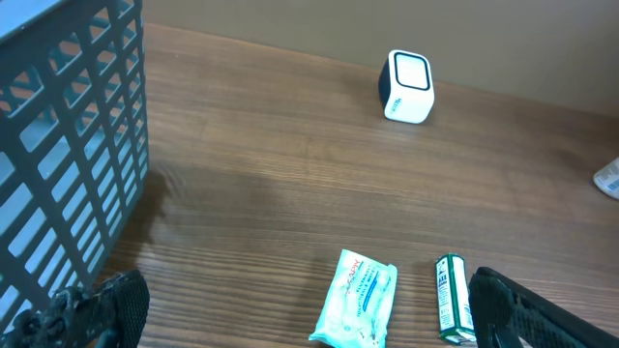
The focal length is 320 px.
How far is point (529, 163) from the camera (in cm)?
62.1
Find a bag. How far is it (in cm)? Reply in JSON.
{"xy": [351, 327], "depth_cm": 30.7}
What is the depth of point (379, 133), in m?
0.573
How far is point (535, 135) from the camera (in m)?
0.698
